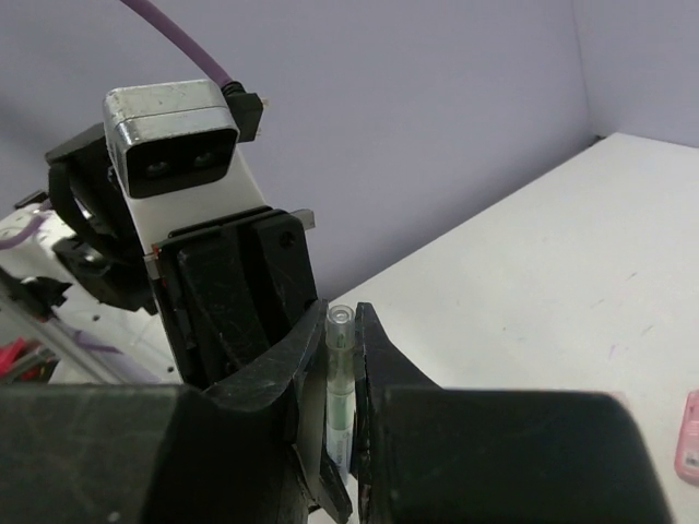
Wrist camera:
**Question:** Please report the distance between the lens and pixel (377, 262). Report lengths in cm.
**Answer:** 82.4 centimetres

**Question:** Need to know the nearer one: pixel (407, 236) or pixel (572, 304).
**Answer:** pixel (572, 304)

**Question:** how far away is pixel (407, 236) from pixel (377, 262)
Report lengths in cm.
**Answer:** 7.7 centimetres

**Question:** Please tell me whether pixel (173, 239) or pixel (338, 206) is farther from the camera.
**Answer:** pixel (338, 206)

